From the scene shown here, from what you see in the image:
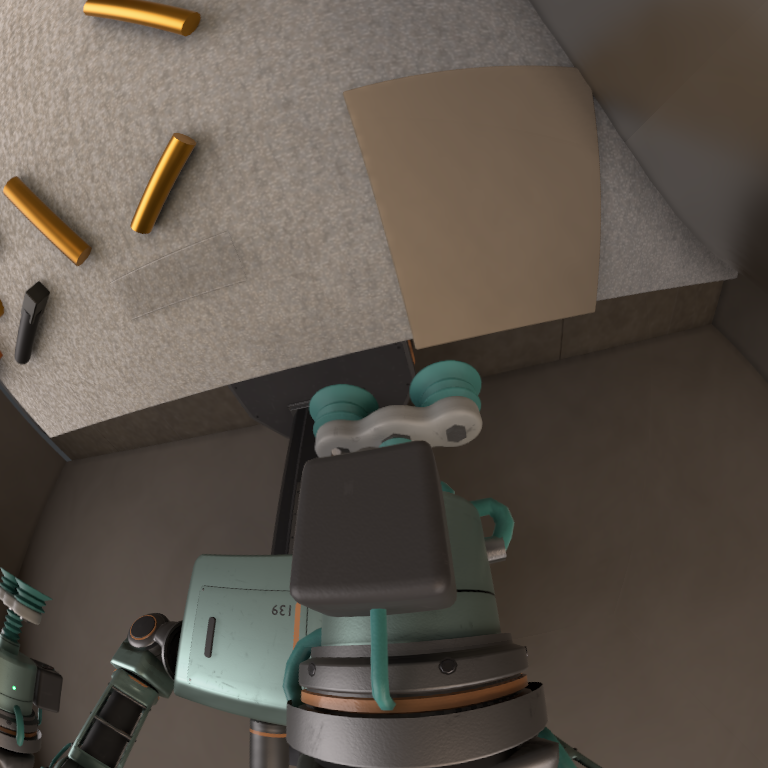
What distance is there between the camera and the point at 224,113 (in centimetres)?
16.2

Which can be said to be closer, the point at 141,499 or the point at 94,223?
the point at 94,223

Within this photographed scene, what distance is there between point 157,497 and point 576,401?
179.2cm

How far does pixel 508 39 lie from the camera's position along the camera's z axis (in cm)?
13.1

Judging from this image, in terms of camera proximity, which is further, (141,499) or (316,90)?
(141,499)

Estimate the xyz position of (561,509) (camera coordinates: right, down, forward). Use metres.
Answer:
(0.504, 0.357, 0.830)

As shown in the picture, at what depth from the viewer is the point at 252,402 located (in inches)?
39.19

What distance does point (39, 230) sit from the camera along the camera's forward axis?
0.17 meters

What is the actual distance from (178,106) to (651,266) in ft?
1.39

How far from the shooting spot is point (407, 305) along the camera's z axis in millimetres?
272

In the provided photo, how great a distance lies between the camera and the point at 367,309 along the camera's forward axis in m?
0.28

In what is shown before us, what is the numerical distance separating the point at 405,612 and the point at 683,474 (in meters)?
1.18

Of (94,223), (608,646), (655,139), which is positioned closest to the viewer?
(655,139)

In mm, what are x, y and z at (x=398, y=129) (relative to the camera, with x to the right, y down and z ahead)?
(10, -167, 180)

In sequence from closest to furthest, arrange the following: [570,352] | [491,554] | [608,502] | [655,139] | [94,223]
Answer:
1. [491,554]
2. [655,139]
3. [94,223]
4. [608,502]
5. [570,352]

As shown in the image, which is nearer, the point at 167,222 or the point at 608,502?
the point at 167,222

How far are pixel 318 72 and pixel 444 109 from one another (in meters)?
0.09

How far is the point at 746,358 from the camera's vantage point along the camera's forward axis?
901 millimetres

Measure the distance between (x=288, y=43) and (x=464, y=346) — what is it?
112.4 centimetres

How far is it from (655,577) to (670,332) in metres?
1.11

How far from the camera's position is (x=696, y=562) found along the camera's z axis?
0.55m

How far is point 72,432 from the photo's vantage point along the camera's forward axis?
58.47 inches

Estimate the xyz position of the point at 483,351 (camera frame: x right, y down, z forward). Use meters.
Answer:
(0.367, -0.120, 1.215)
